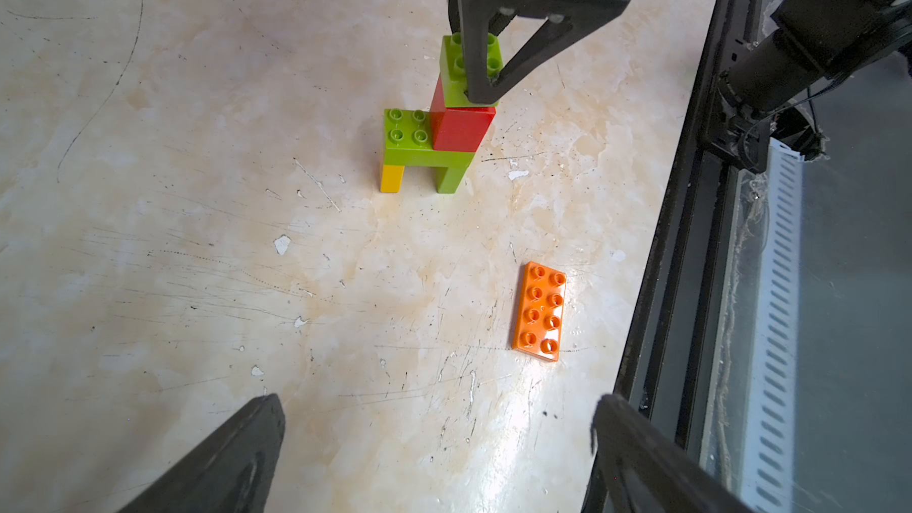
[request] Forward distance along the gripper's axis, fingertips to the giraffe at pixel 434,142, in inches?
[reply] Close to 6.3 inches.
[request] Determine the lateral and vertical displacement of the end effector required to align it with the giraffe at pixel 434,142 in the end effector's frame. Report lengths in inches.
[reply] Move 0.1 inches to the right and 1.3 inches up.
